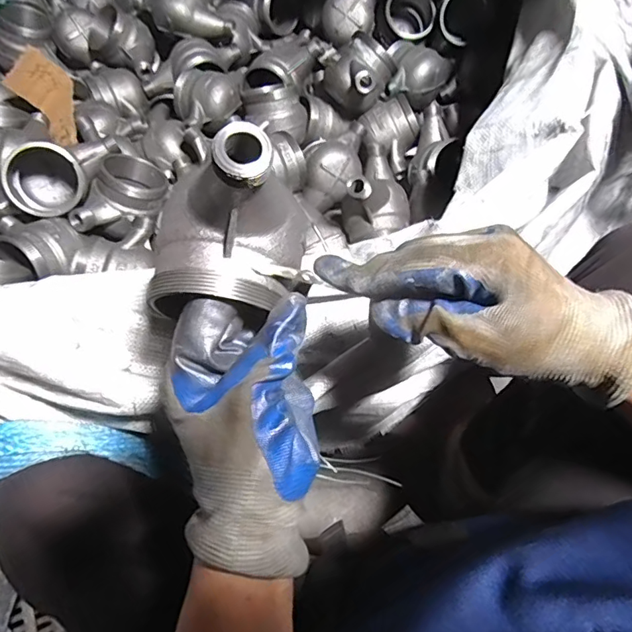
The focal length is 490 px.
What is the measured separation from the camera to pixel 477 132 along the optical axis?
48.1 cm

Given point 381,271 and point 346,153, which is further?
point 346,153

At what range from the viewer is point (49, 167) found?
591 mm

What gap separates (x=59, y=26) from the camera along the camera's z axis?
0.762 meters

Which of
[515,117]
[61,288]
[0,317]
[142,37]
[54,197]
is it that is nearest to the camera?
[0,317]

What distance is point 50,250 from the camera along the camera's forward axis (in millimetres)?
508

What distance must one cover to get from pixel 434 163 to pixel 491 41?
29.0 cm

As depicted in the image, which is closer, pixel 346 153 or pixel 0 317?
pixel 0 317

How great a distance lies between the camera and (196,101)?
68.3 centimetres

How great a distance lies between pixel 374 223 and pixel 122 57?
0.499 m

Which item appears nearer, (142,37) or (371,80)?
(371,80)

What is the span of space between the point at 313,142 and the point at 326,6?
0.700 ft

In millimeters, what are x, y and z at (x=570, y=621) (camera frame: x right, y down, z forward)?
(103, 123, 197)

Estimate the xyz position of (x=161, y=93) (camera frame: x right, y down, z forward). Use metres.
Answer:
(-0.239, -0.343, 0.755)

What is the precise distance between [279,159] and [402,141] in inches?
7.78

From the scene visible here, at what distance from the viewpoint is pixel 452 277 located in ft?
0.767

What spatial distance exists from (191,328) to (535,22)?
536 millimetres

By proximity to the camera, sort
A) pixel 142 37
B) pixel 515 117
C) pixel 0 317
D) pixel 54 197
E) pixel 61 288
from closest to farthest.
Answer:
pixel 0 317, pixel 61 288, pixel 515 117, pixel 54 197, pixel 142 37

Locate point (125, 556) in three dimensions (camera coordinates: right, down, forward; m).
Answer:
(-0.134, 0.170, 0.345)

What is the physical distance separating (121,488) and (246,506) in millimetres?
192

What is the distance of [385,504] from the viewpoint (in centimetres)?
76.8

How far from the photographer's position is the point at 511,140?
1.452 feet

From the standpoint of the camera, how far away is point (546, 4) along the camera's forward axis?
52.7 centimetres
